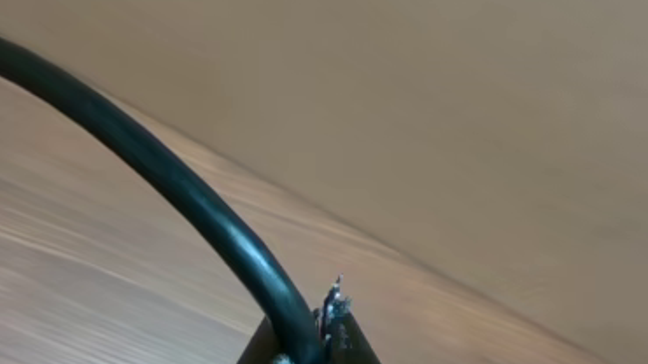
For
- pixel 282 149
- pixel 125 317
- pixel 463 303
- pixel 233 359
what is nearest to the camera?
pixel 125 317

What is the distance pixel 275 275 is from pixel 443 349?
61.3 cm

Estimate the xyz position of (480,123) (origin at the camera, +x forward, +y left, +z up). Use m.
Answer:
(0.511, -0.141, 0.053)

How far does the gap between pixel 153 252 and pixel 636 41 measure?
0.432 metres

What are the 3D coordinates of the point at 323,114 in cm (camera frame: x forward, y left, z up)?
(53.5, 0.1, 6.4)

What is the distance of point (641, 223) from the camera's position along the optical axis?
1.890ft

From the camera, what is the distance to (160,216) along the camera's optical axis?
531mm

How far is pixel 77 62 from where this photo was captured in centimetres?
53.5

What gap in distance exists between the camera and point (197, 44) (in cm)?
49.4

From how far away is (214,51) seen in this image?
498 millimetres

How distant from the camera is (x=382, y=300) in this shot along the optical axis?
0.634m

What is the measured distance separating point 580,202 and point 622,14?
0.715 ft

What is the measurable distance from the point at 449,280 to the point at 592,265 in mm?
162

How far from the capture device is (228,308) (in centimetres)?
52.9

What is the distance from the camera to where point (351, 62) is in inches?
18.99

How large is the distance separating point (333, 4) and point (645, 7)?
8.96 inches

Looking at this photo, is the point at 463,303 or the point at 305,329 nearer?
the point at 305,329

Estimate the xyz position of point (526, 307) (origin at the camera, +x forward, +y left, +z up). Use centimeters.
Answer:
(73.2, -25.4, -15.6)

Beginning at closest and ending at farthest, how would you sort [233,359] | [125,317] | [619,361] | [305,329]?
[305,329]
[125,317]
[233,359]
[619,361]

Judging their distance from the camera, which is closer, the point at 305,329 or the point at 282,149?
the point at 305,329

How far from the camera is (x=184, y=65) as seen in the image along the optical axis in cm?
51.5

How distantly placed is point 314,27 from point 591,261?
0.411 m

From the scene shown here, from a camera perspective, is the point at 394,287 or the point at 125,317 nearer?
the point at 125,317
